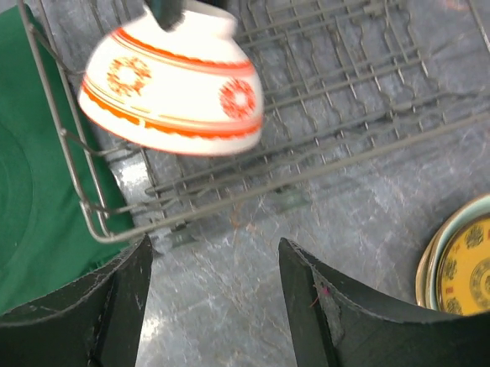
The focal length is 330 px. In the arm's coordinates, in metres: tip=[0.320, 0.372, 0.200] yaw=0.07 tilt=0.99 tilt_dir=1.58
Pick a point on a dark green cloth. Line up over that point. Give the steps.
Dark green cloth: at (23, 243)
Going straight down, the gripper lands at: (197, 245)
Gap right in the image ≈ -0.158 m
Gap up in the image ≈ 0.003 m
Image right, in the arm's axes = (cos(yaw), sin(yaw)) = (cos(0.07), sin(0.07)) = (0.998, 0.070)
Image up, in the arm's axes = (-sin(yaw), cos(yaw)) = (-0.070, 0.998)
Move = gap right × image right + gap up × image up = -0.158 × (0.998, 0.070) + 0.003 × (-0.070, 0.998) = (-0.158, -0.008) m
Target = tip + move = (0.320, 0.372) + (-0.158, -0.008) = (0.162, 0.364) m
Distance to move = √((-0.158)² + (-0.008)²) = 0.158 m
Already lined up (within 0.02 m)? 0.158 ≥ 0.02, so no
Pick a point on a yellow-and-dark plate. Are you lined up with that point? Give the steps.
Yellow-and-dark plate: at (462, 276)
Going straight down, the gripper lands at: (197, 245)
Gap right in the image ≈ 0.260 m
Gap up in the image ≈ -0.031 m
Image right, in the arm's axes = (cos(yaw), sin(yaw)) = (cos(0.07), sin(0.07)) = (0.998, 0.070)
Image up, in the arm's axes = (-sin(yaw), cos(yaw)) = (-0.070, 0.998)
Move = gap right × image right + gap up × image up = 0.260 × (0.998, 0.070) + (-0.031) × (-0.070, 0.998) = (0.262, -0.013) m
Target = tip + move = (0.320, 0.372) + (0.262, -0.013) = (0.582, 0.359) m
Distance to move = √(0.262² + (-0.013)²) = 0.262 m
Lined up (within 0.02 m)? 0.262 ≥ 0.02, so no
